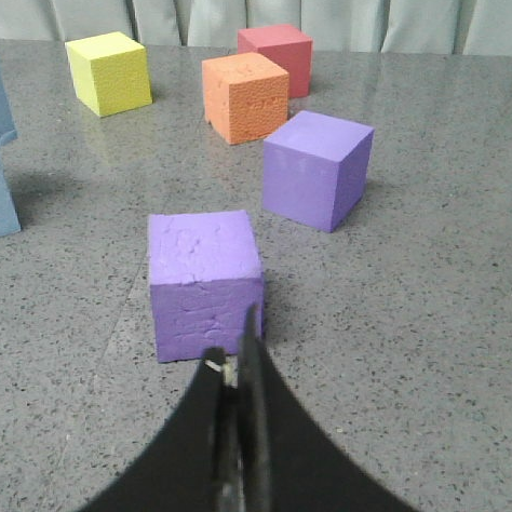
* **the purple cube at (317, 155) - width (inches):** 3.2
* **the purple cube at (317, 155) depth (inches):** 14.2
